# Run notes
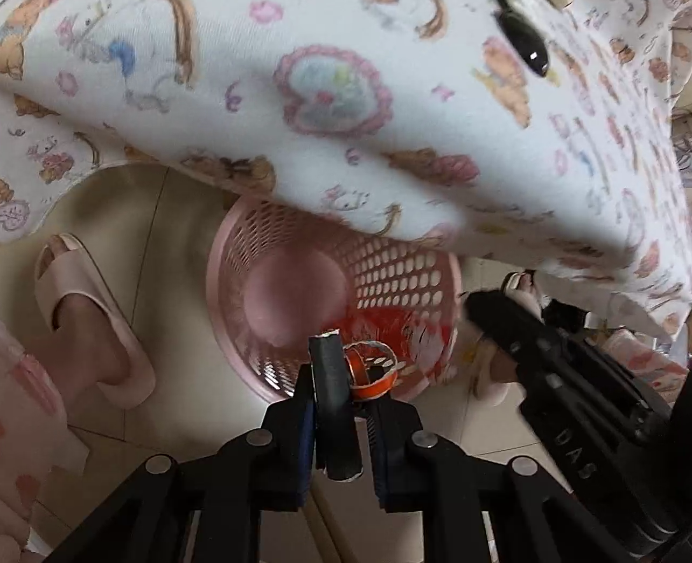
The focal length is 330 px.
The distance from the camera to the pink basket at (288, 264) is 480 mm.
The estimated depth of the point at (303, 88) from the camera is 75 mm.
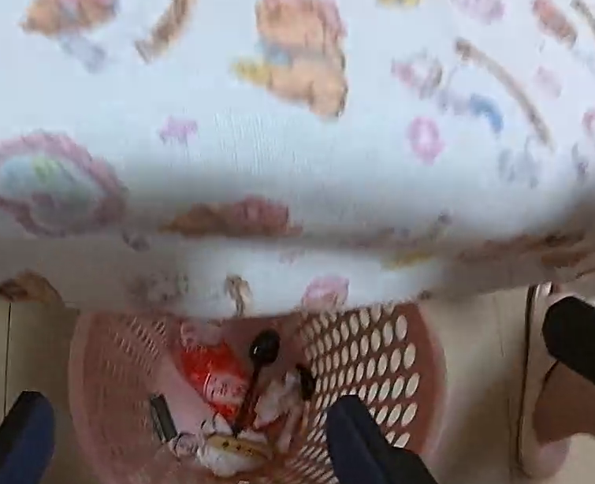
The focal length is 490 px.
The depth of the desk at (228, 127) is 99 mm.
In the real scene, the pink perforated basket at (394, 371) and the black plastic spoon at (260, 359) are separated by 181 mm, point to point.
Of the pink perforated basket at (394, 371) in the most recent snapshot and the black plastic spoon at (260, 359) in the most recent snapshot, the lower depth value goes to the pink perforated basket.
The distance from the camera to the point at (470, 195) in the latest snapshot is 117 mm.
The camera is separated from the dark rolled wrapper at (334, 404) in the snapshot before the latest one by 95 mm.
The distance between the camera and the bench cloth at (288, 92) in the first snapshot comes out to 76 mm.
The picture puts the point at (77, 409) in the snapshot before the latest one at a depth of 349 mm.
